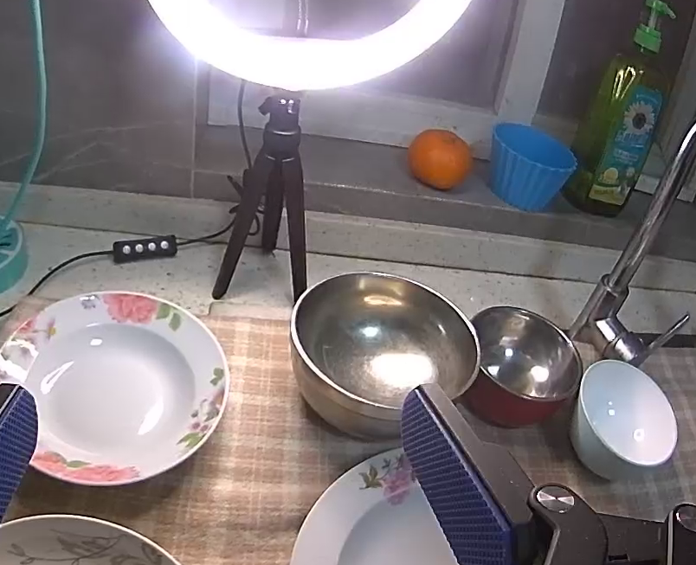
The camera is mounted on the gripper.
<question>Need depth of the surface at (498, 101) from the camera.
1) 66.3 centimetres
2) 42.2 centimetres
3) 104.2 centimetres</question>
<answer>1</answer>
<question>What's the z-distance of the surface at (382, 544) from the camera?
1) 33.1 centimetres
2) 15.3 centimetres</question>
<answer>1</answer>
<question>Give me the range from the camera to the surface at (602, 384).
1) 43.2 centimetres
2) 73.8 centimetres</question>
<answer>1</answer>
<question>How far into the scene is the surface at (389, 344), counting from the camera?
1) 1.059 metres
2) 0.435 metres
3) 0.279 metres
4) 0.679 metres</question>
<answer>2</answer>
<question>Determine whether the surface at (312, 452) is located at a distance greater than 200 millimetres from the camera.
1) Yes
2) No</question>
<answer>1</answer>
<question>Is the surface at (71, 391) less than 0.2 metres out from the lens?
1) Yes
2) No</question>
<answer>2</answer>
